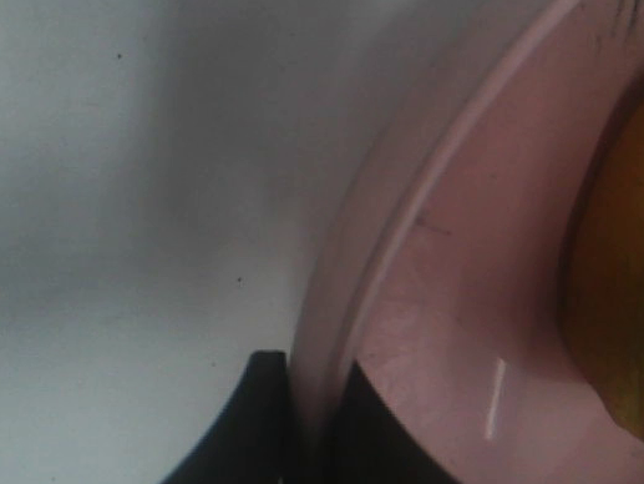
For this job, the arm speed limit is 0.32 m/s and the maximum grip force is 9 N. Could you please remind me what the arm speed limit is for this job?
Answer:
0.32 m/s
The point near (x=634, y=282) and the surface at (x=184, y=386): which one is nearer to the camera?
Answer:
The point near (x=634, y=282).
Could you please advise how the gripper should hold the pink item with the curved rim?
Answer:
Gently, by its rim
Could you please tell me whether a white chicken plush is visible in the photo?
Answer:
No, there is no white chicken plush in view.
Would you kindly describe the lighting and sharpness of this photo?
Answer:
The photo is rather dim and slightly blurry, with soft shadows.
